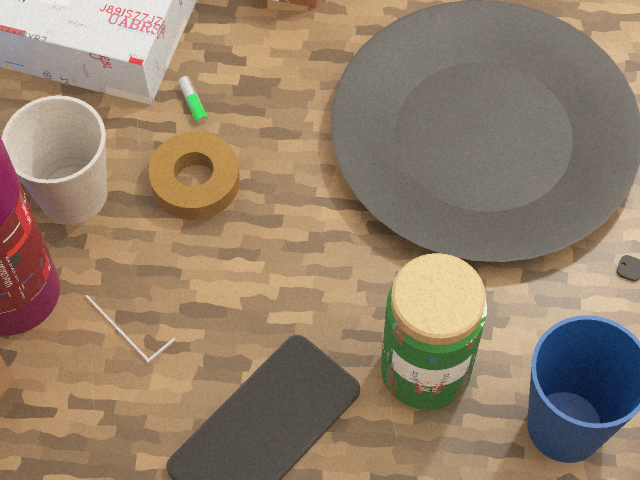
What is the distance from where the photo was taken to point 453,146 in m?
1.046

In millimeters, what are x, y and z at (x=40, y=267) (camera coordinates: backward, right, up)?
(-930, -203, -20)

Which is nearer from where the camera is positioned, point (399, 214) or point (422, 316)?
point (422, 316)

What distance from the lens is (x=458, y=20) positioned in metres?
1.091

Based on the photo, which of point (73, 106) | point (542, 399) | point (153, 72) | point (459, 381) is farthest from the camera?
point (153, 72)

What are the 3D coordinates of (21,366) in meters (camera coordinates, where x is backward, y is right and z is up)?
(-0.961, -0.224, -0.095)

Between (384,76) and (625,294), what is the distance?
10.56 inches

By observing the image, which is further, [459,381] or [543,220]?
[543,220]

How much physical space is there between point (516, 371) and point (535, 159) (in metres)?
0.186

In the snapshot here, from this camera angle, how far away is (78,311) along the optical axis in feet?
3.221

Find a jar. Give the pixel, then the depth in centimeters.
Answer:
(432, 330), 82.9 centimeters

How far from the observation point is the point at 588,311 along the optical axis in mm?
980

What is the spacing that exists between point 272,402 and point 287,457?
4.3 cm

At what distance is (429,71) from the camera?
1.080m

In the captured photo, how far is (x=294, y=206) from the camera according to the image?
3.361 ft

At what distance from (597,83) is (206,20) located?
0.339 meters

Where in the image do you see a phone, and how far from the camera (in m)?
[269,418], 0.931 m

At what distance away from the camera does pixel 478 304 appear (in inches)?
32.96

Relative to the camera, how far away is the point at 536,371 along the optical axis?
0.872 metres
